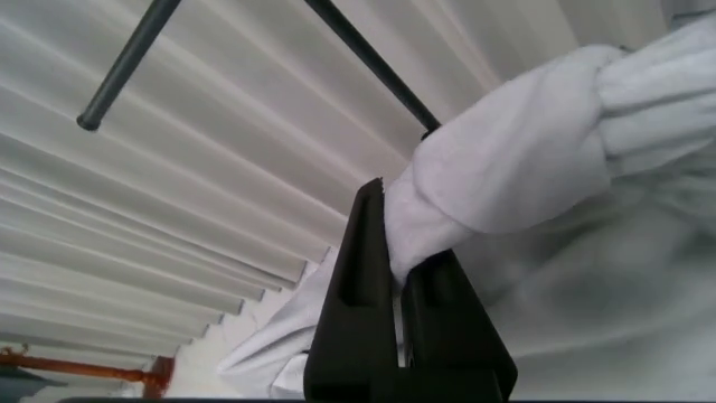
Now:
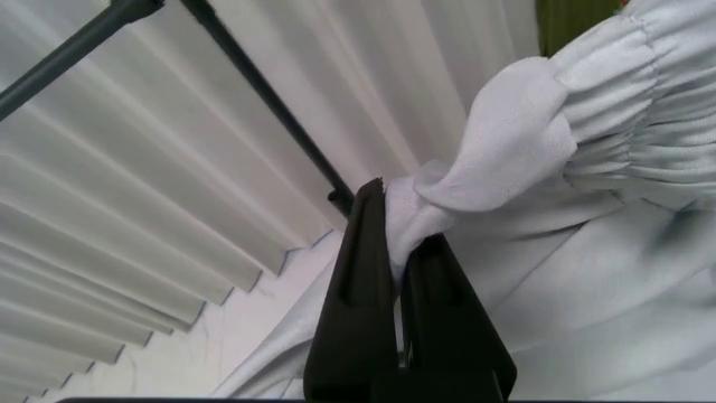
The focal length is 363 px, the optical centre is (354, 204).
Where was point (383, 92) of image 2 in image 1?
[467, 19]
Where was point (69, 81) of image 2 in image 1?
[161, 65]
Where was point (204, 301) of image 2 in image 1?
[305, 261]
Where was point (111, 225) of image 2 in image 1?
[216, 196]
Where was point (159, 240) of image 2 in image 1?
[259, 206]
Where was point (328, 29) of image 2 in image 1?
out of view
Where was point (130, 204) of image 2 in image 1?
[229, 175]
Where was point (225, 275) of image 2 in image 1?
[321, 237]
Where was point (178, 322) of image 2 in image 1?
[284, 281]
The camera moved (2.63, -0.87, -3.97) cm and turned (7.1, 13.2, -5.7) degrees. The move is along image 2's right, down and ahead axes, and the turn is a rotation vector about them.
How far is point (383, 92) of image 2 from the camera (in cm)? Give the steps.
Same point in image 1: (467, 19)
Lens distortion: small
Corrected for the turn = (467, 19) rotated by (-7.1, -13.2, 5.7) degrees = (390, 86)
Shift in x = 390 − 383 = 7 px, too small to triangulate
Depth by eye ≈ 115.9 cm
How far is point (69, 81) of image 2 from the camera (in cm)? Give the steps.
Same point in image 1: (161, 65)
Lens distortion: small
Corrected for the turn = (161, 65) rotated by (-7.1, -13.2, 5.7) degrees = (65, 72)
Shift in y = 72 − 81 = -9 px, too small to triangulate
Depth by eye ≈ 94.4 cm
